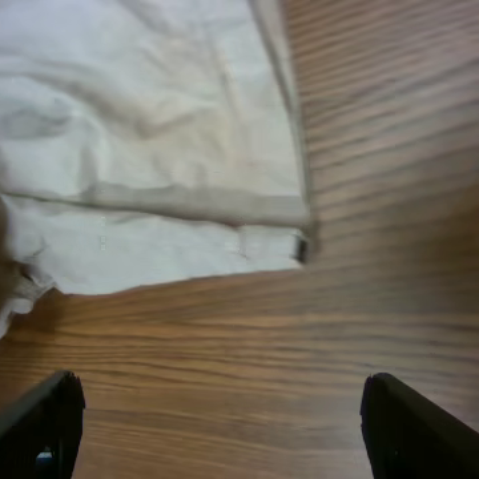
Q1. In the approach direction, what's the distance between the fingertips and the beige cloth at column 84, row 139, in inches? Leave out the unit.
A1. 8.7

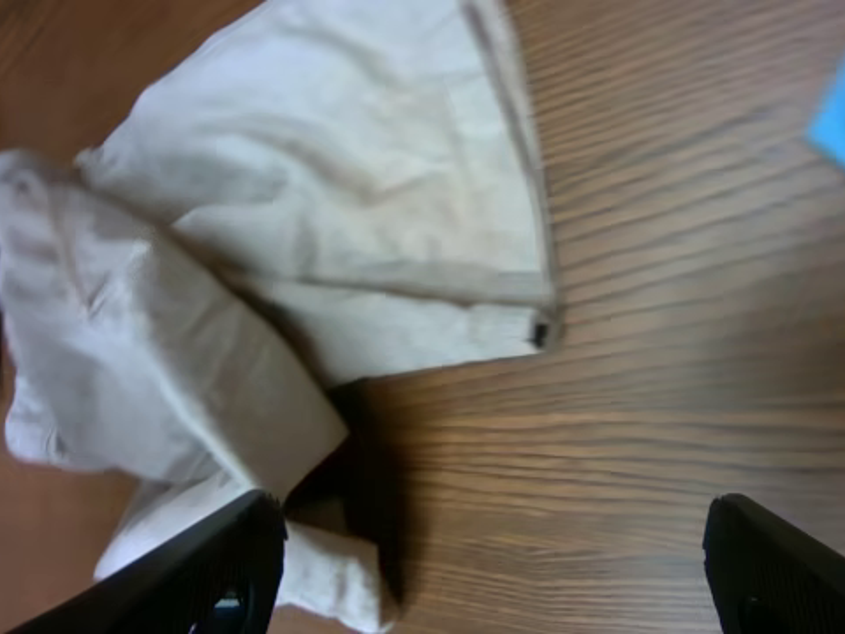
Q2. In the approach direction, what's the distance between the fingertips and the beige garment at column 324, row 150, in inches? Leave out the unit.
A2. 10.0

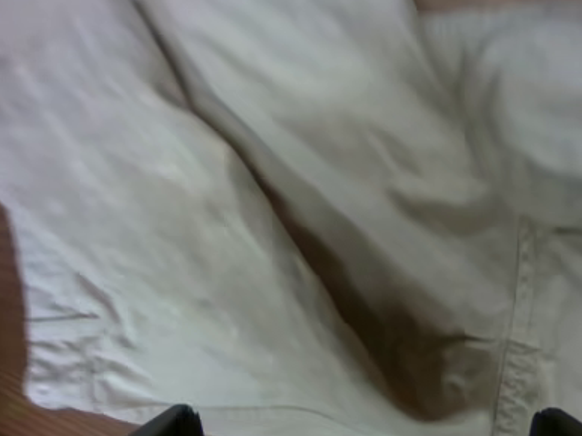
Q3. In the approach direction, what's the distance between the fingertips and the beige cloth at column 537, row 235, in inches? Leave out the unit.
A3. 6.4

